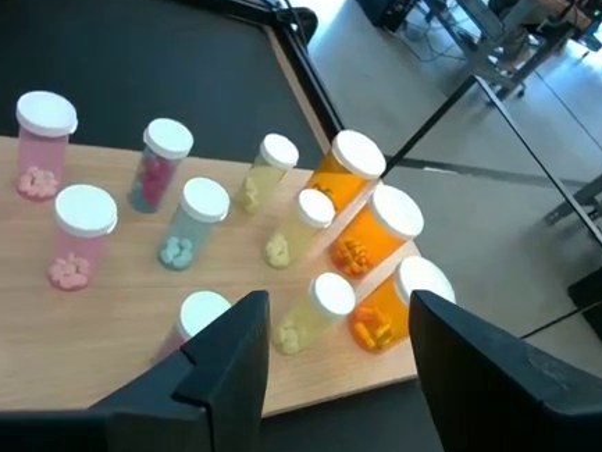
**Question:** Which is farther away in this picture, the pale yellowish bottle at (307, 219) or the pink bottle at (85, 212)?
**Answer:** the pale yellowish bottle

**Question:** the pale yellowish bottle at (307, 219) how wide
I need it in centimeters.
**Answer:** 2.3cm

